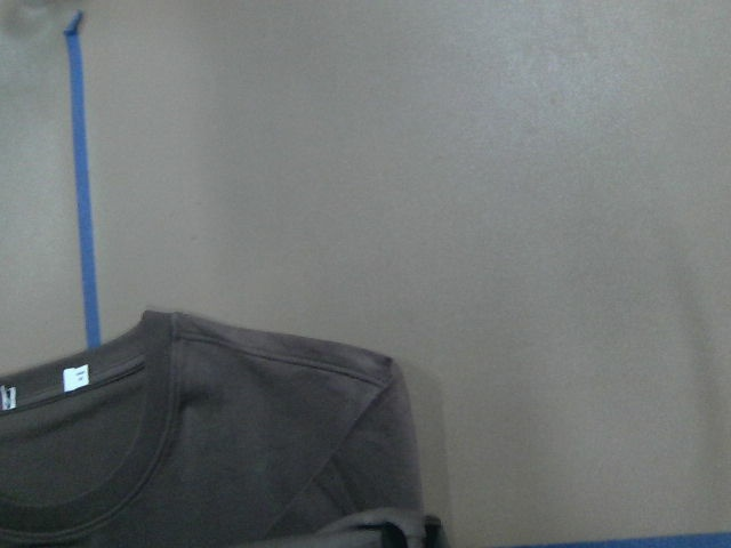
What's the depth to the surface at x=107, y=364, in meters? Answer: 0.313 m
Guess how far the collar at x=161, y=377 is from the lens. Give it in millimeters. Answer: 305 mm
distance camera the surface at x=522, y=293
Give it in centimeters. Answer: 26.5 cm
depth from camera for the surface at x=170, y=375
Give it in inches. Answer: 11.9 in
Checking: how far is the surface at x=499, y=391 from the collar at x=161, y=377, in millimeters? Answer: 189 mm
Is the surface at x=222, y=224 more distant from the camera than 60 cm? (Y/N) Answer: N
